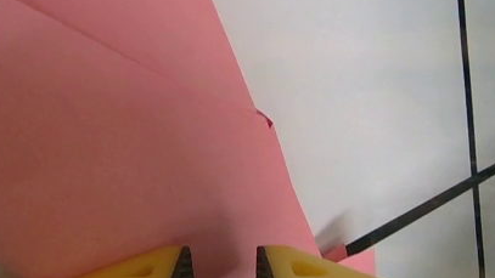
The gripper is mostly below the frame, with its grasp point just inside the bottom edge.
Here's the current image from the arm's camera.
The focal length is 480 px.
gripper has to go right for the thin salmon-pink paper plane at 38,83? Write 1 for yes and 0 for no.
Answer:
0
